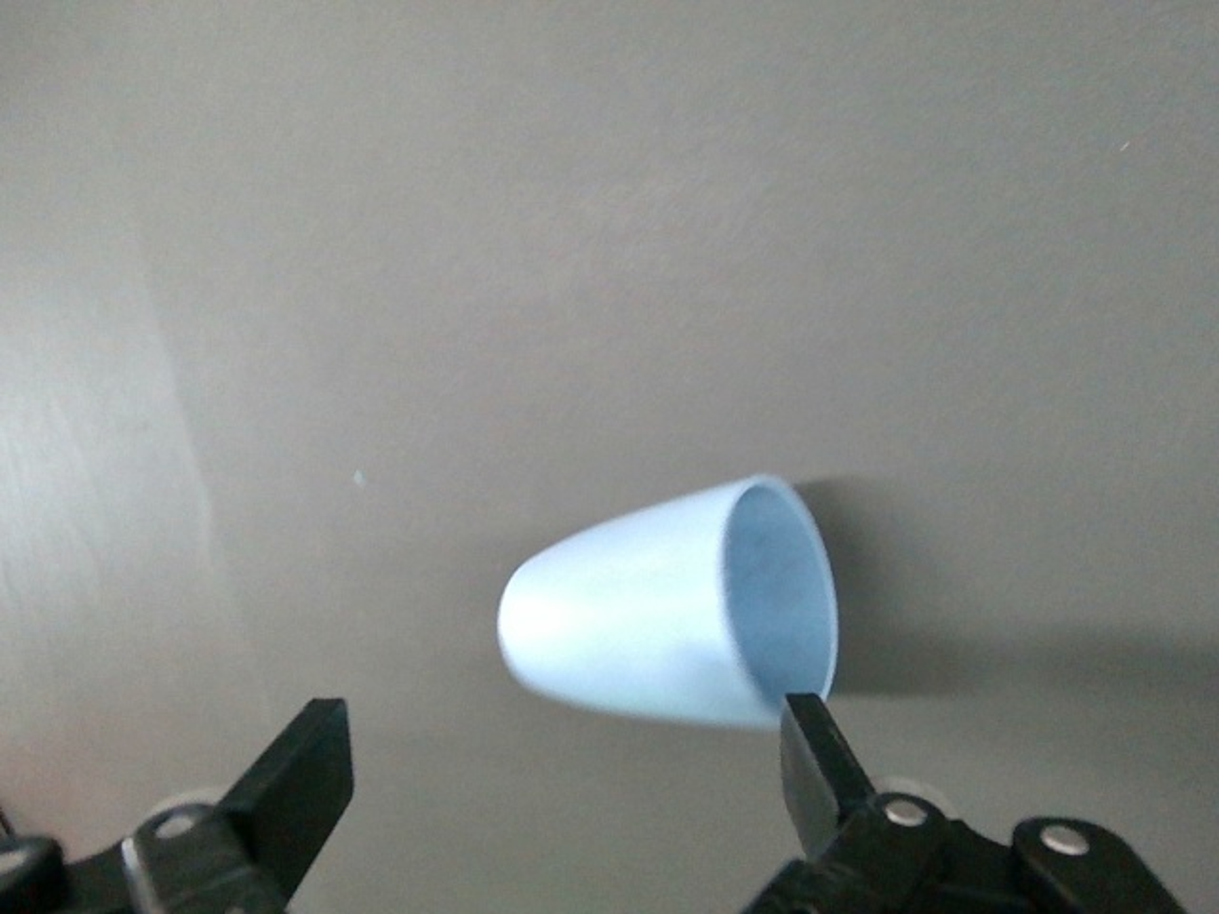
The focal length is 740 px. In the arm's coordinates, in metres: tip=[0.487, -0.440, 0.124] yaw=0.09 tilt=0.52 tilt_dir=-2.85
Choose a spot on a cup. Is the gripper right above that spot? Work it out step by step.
Cup: at (667, 606)
Going straight down, the gripper lands at: (675, 649)
Offset right in the image ≈ -0.004 m
Offset up in the image ≈ 0.011 m
Image right, in the arm's axes = (cos(yaw), sin(yaw)) = (cos(0.09), sin(0.09)) = (0.996, 0.090)
Image up, in the arm's axes = (-sin(yaw), cos(yaw)) = (-0.090, 0.996)
Move = offset right · image right + offset up · image up = -0.004 · (0.996, 0.090) + 0.011 · (-0.090, 0.996) = (-0.005, 0.011) m
Goal = tip + move = (0.487, -0.440) + (-0.005, 0.011) = (0.482, -0.429) m
Length of the move = √((-0.005)² + 0.011²) = 0.012 m
Lined up (within 0.02 m)? 0.012 < 0.02, so yes
